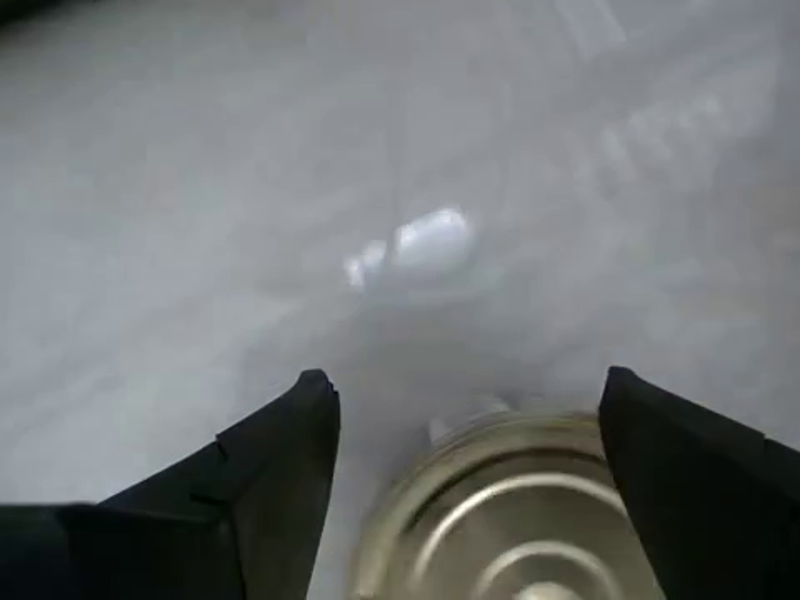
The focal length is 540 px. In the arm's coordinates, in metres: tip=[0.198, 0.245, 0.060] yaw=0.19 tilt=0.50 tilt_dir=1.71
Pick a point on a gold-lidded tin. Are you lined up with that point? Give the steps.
Gold-lidded tin: at (500, 525)
Where the gripper would land: (453, 396)
Offset right in the image ≈ 0.008 m
Offset up in the image ≈ -0.028 m
Image right, in the arm's axes = (cos(yaw), sin(yaw)) = (cos(0.19), sin(0.19)) = (0.982, 0.189)
Image up, in the arm's axes = (-sin(yaw), cos(yaw)) = (-0.189, 0.982)
Move = offset right × image right + offset up × image up = 0.008 × (0.982, 0.189) + (-0.028) × (-0.189, 0.982) = (0.013, -0.026) m
Target = tip + move = (0.198, 0.245) + (0.013, -0.026) = (0.211, 0.219) m
Length of the move = √(0.013² + (-0.026)²) = 0.029 m
Lined up (within 0.02 m)? 0.029 ≥ 0.02, so no
